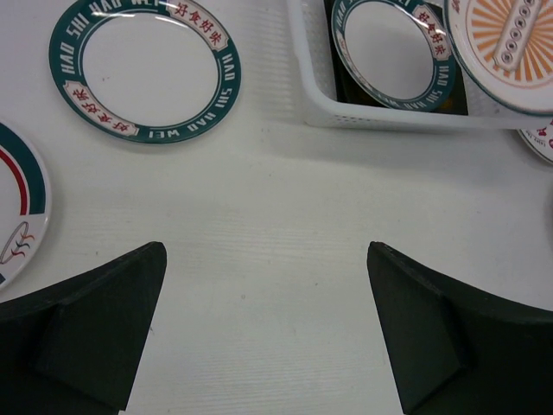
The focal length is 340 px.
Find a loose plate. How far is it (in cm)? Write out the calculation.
Pixel: (148, 73)
Opposite edges: (51, 71), (240, 71)
Apparent size = 240 - 51 = 189 px
True size ~ 19.6 cm
Depth = focal length * true size / apparent size = 340 * 19.6 / 189 = 35.3 cm
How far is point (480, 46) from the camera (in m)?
0.332
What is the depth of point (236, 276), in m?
0.359
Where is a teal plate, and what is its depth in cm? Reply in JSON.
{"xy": [389, 44], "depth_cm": 47.0}
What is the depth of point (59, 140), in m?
0.338
